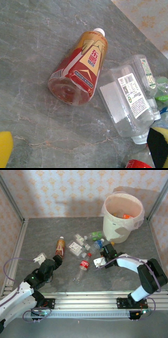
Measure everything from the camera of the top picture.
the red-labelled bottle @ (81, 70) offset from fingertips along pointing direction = 12.4 centimetres.
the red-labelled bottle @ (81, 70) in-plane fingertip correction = 0.2 centimetres right and 0.2 centimetres up.
